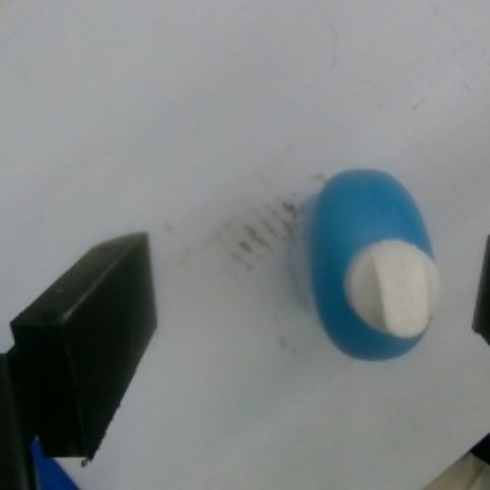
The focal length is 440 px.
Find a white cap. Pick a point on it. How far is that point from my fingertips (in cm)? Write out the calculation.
Where the fingertips would meet: pixel (309, 274), depth ~ 11.4 cm
White cap: pixel (393, 278), depth ~ 15.1 cm
Forward = object depth - fingertip depth = 15.1 - 11.4 = 3.7 cm
Right of the fingertips ~ 3.2 cm
Down from the fingertips ~ 0.4 cm
Straight-line distance = sqrt(forward**2 + right**2 + down**2) = sqrt(3.7**2 + 3.2**2 + 0.4**2) = 4.9 cm
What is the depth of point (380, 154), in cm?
34.8
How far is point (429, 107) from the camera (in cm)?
34.8
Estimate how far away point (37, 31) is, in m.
0.34
